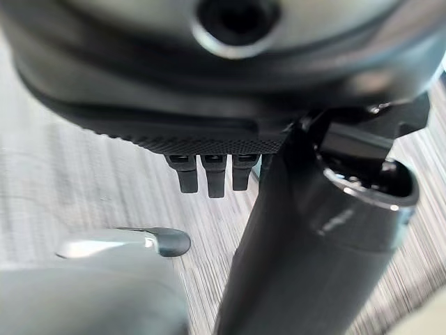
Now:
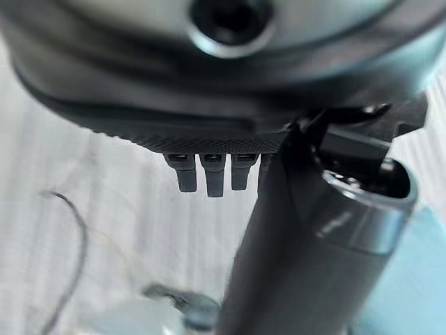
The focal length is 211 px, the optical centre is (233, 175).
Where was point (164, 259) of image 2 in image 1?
[113, 194]
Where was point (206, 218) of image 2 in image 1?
hidden
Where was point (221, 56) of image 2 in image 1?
moved
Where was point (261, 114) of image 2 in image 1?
on the gripper
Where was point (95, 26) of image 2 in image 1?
on the gripper
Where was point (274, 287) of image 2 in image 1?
on the gripper
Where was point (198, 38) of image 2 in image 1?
moved
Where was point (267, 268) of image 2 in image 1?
on the gripper
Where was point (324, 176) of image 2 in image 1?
on the gripper
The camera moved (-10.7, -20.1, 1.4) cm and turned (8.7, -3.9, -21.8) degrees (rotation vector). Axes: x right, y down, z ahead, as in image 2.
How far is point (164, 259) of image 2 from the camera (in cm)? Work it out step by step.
Same point in image 1: (113, 194)
Lens distortion: small
Without the rotation = (113, 194) rotated by (-8.7, 3.9, 21.8) degrees = (126, 182)
Shift in y = 182 - 259 = -77 px
Pixels from centre = 182 - 175 = 7 px
Depth = (focal length × move down - pixels from centre × move ahead) / shift = (211 × (-20.1) - 7 × 1.4) / (-77) = (-4241.1 - 9.8) / (-77) = -4250.9 / (-77) = 55.2 cm
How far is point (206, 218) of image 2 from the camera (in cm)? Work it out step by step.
Same point in image 1: hidden, so can't triangulate
Depth by eye ≈ 59.7 cm
